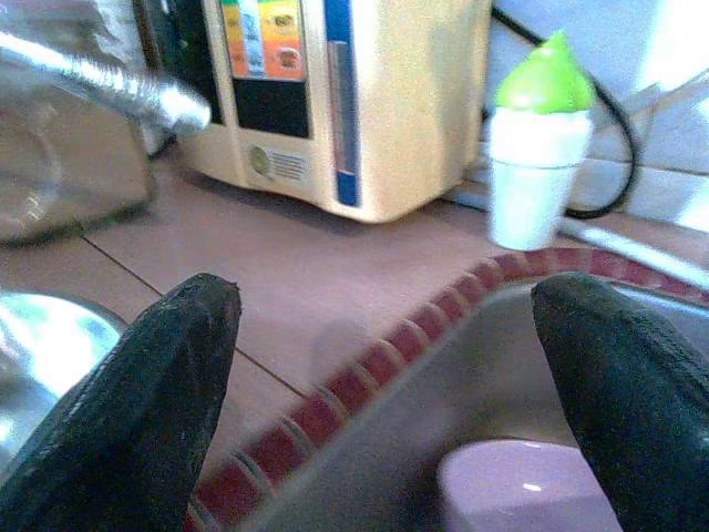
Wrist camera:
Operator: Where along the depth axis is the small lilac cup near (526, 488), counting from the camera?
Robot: 22.3 cm from the camera.
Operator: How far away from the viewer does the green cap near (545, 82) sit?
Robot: Around 22.6 cm.
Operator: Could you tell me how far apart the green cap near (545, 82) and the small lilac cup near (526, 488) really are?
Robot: My estimate is 20.6 cm.
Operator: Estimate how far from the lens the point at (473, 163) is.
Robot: 35.3 cm from the camera.
